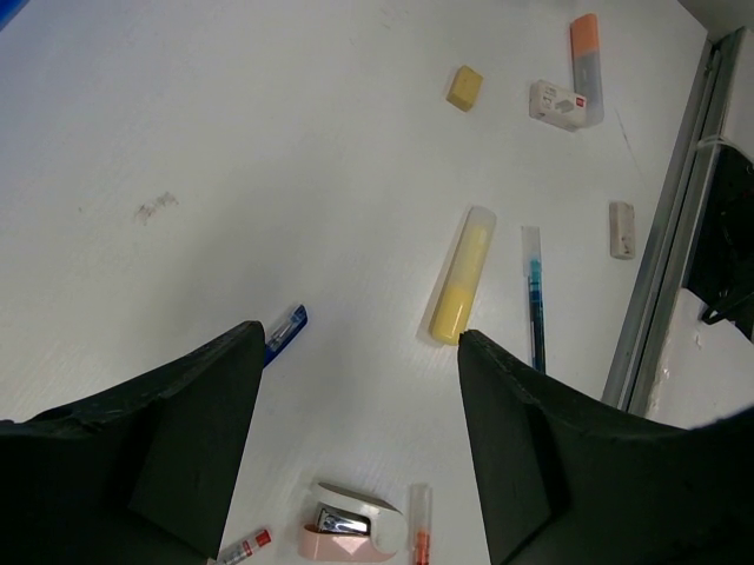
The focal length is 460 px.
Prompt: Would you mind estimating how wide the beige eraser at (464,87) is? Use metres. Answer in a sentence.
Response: To grasp the beige eraser at (464,87), the gripper must open about 0.025 metres.

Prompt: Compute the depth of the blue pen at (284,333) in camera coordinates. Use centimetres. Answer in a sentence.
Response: The blue pen at (284,333) appears at a camera distance of 30.8 centimetres.

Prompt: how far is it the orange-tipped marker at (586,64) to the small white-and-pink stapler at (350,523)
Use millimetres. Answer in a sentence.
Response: Measured in 3D, the distance from the orange-tipped marker at (586,64) to the small white-and-pink stapler at (350,523) is 459 millimetres.

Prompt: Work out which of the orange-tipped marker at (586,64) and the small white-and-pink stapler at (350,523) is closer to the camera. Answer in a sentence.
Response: Looking at the orange-tipped marker at (586,64) and the small white-and-pink stapler at (350,523), the camera sits closer to the small white-and-pink stapler.

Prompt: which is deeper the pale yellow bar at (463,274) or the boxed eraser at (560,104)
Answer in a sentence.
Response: Comparing how far the pale yellow bar at (463,274) and the boxed eraser at (560,104) are from the camera, the farther is the boxed eraser.

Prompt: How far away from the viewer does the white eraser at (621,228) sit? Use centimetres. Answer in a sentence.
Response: The white eraser at (621,228) sits 43.6 centimetres from the camera.

